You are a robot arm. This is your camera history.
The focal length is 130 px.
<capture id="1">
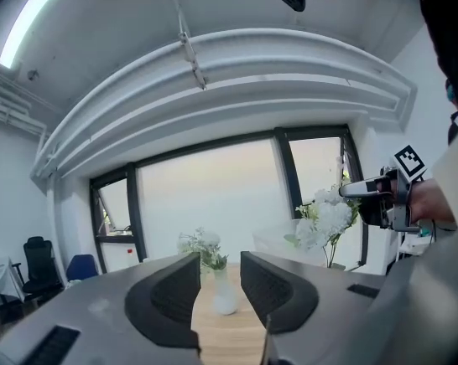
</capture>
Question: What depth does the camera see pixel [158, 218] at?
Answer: 46.1 inches.

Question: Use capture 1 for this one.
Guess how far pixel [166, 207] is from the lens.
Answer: 46.5 inches.

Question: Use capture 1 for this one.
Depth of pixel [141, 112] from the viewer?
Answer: 33.0 inches.

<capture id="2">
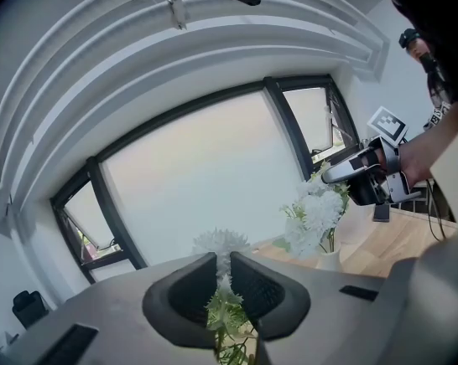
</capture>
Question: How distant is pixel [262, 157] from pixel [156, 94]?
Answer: 32.9 inches.

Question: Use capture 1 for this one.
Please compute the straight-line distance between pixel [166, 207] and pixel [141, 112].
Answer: 35.8 inches.

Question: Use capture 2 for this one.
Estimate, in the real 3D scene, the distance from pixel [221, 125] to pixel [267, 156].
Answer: 17.0 inches.

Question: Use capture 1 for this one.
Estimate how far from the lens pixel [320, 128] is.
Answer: 44.0 inches.

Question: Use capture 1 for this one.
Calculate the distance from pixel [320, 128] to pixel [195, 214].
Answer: 60.2 inches.

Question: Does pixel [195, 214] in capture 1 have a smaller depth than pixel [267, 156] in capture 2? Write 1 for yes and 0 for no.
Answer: 0

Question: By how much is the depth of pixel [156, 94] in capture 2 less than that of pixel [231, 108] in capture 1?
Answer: 13.2 inches.

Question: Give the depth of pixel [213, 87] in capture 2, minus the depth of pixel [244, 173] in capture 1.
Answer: -16.1 inches.

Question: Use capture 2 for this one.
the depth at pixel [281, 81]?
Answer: 35.5 inches.

